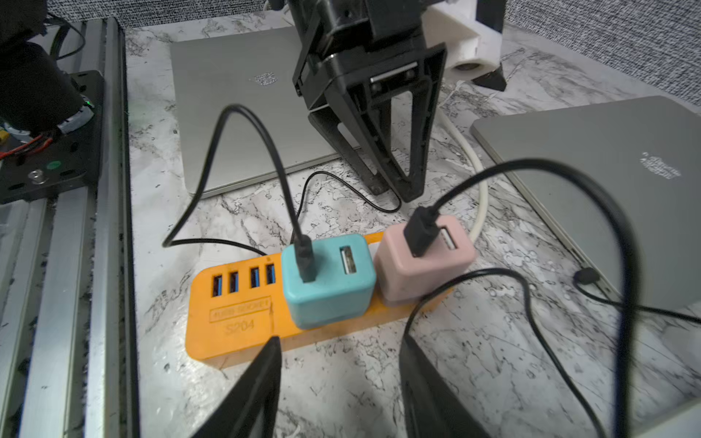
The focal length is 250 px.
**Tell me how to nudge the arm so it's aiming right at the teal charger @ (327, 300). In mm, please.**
left 7, then up 10

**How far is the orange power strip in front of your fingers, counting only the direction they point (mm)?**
37

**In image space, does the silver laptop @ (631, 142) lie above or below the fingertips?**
Above.

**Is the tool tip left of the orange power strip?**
No.

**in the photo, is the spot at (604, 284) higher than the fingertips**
Yes.

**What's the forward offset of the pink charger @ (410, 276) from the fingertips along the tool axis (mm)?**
24

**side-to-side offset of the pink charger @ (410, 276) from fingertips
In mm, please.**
right 30

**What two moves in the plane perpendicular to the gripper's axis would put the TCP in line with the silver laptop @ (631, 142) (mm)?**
right 329, then up 30

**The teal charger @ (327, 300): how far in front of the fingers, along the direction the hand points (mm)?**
15

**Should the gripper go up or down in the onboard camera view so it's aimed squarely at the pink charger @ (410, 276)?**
up

